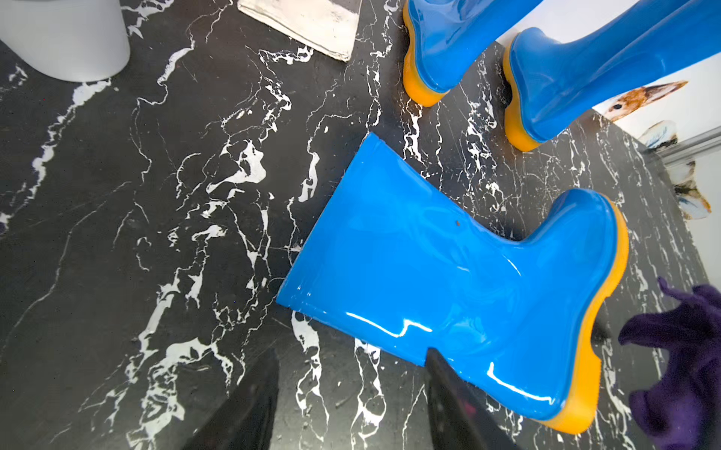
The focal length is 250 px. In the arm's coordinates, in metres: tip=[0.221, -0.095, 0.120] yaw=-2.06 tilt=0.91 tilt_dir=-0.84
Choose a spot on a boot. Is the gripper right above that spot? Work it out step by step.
Boot: at (599, 58)
Spot straight below the gripper: (293, 343)
Gap right in the image ≈ 0.312 m
Gap up in the image ≈ 0.286 m
Image right, in the arm's axes = (cos(yaw), sin(yaw)) = (cos(-2.06), sin(-2.06)) = (-0.470, -0.883)
Image up, in the arm's axes = (-sin(yaw), cos(yaw)) = (0.883, -0.470)
Move = gap right × image right + gap up × image up = 0.312 × (-0.470, -0.883) + 0.286 × (0.883, -0.470) = (0.106, -0.410) m
New position = tip + move = (0.221, -0.095) + (0.106, -0.410) = (0.327, -0.505) m
Distance to move = √(0.106² + (-0.410)²) = 0.423 m
Lined up (within 0.02 m)? 0.423 ≥ 0.02, so no
